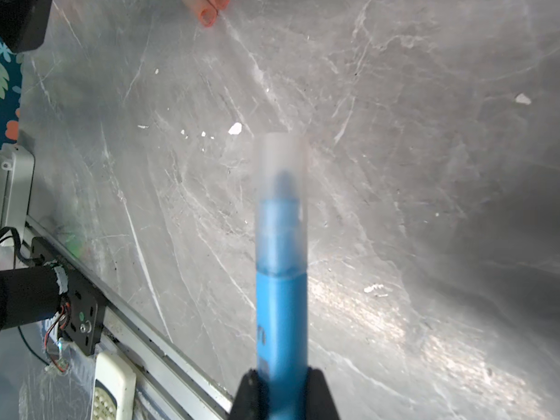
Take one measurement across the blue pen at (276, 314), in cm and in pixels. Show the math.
Physical size ≈ 1.3 cm
Edge pixels: (257, 314), (306, 314)
Size in pixels = 306 − 257 = 49 px
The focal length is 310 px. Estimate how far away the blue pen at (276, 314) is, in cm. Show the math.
Depth = focal length × physical size / size in pixels = 310 × 1.3 / 49 = 8.2 cm
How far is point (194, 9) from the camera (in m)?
0.249
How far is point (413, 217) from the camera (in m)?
0.168
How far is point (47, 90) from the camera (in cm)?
44.6
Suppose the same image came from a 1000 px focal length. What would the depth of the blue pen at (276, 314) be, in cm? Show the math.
Depth = focal length × physical size / size in pixels = 1000 × 1.3 / 49 = 26.5 cm
